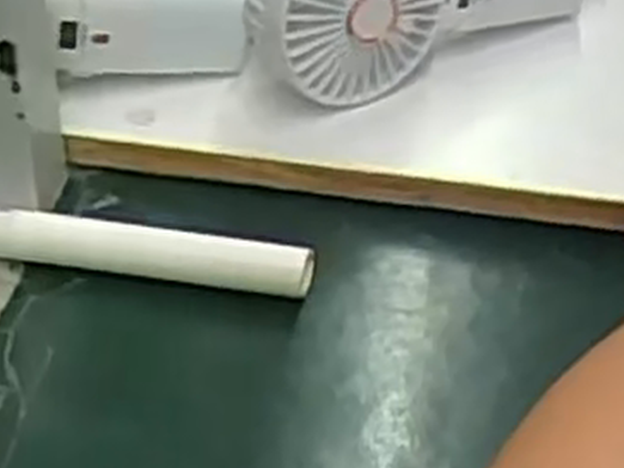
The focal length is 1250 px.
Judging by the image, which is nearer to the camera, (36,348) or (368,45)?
(36,348)

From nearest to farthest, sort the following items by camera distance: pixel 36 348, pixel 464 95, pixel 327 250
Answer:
pixel 36 348, pixel 327 250, pixel 464 95

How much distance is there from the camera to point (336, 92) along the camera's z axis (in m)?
0.55

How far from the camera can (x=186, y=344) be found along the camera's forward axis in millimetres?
484

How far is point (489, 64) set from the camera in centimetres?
59.9

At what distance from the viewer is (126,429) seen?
1.497ft

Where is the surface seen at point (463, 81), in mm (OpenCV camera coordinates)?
(72, -72, 589)

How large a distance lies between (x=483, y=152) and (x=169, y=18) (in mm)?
150

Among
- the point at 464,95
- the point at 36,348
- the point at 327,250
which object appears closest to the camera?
the point at 36,348

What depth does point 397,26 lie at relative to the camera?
556 millimetres

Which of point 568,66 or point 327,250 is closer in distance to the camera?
point 327,250

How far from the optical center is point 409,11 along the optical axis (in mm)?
556

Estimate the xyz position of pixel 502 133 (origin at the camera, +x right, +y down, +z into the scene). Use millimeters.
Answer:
(86, -45, 555)

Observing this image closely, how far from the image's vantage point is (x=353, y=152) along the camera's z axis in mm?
540

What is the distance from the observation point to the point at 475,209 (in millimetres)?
537

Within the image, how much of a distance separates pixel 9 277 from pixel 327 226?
132mm

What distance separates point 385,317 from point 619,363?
0.380 ft

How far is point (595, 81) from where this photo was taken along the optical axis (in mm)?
599

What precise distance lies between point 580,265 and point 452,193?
0.06 meters

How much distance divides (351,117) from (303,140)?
0.089 feet

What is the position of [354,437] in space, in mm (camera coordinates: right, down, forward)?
(16, 76, 462)

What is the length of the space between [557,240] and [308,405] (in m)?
0.14
